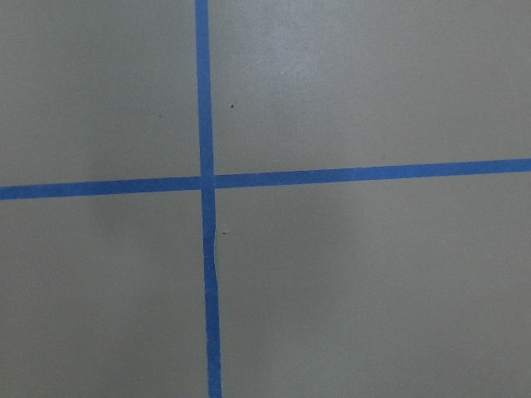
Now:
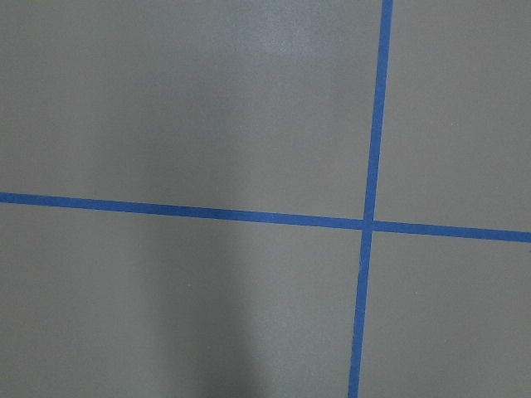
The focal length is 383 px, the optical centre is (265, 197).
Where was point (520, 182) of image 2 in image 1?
out of view
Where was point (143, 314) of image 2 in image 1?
[466, 308]
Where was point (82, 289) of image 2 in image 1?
[382, 287]
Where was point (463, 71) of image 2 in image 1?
out of view
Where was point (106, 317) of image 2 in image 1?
[419, 320]
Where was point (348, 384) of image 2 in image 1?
out of view
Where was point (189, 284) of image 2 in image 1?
[517, 260]
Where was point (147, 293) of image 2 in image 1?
[466, 280]
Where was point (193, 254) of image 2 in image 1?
[516, 219]
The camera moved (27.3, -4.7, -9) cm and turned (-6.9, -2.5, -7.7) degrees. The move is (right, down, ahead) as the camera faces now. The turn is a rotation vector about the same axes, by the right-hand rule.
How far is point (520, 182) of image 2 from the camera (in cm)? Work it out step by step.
In image 1: out of view, so can't triangulate
Depth by eye: about 36.8 cm
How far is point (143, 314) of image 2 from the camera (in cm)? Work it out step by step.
In image 1: (466, 308)
Lens distortion: small
Corrected for the turn = (466, 308) rotated by (6.9, 2.5, 7.7) degrees = (467, 288)
Disparity in x = 467 - 143 = 324 px
Pixels from centre = 467 - 265 = 202 px
Depth = (focal length * move right - pixels from centre * move ahead) / disparity = (383 * 27.3 - 202 * (-9)) / 324 = (10455.9 - (-1818)) / 324 = 12273.9 / 324 = 37.9 cm
